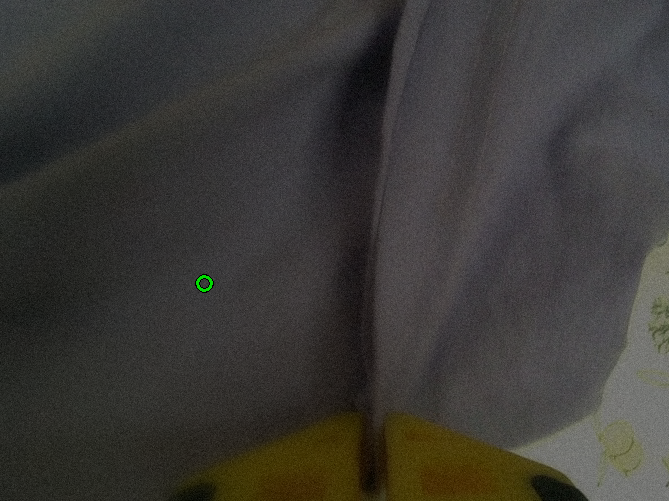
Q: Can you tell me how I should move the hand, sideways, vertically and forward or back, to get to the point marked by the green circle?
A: 43 mm left; 20 mm up; 29 mm forward
